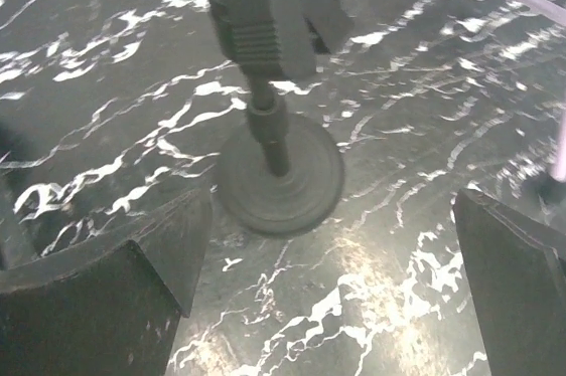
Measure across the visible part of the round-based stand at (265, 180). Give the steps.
Physical size ≈ 11.0 cm
Edges: (217, 193), (342, 161)
Size in the image = √((342 − 217)² + (193 − 161)²) = 129 px
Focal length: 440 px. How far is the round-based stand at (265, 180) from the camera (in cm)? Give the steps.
Depth = focal length × physical size / size in the image = 440 × 11.0 / 129 = 37.5 cm
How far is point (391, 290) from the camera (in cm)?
35.2
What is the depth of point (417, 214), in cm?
37.4
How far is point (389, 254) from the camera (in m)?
0.361
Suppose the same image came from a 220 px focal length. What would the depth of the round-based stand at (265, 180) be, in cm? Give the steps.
Depth = focal length × physical size / size in the image = 220 × 11.0 / 129 = 18.8 cm
